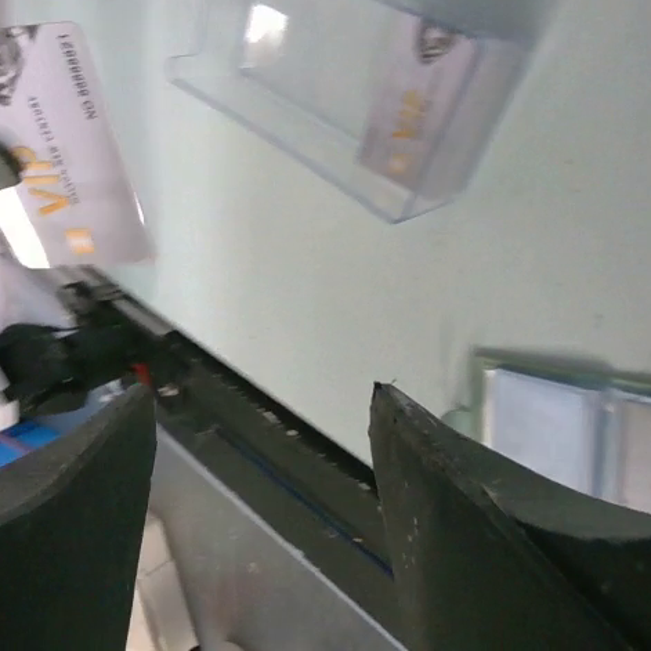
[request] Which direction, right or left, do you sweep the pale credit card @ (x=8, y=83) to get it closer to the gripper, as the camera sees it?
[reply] right
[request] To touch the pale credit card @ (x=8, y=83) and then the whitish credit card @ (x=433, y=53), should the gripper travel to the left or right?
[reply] right
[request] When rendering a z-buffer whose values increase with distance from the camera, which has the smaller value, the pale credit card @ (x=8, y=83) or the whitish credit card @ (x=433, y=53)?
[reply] the pale credit card
